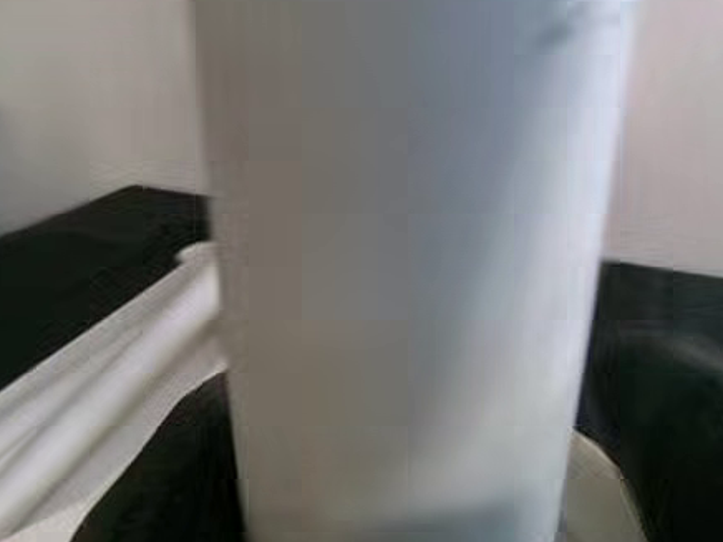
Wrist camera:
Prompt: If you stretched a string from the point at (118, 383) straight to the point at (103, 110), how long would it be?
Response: 52.2cm

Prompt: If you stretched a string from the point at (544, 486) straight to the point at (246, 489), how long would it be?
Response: 2.9cm

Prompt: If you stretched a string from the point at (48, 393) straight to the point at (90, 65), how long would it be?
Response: 52.6cm

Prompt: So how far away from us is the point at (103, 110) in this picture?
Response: 84.4cm

